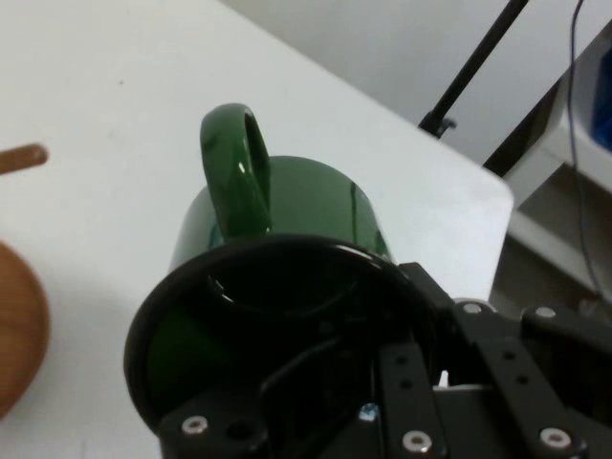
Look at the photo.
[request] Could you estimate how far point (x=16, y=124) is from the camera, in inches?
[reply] Approximately 17.6in.
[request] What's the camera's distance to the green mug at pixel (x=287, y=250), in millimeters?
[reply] Roughly 141mm.
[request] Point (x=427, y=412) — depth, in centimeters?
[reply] The depth is 10.3cm.
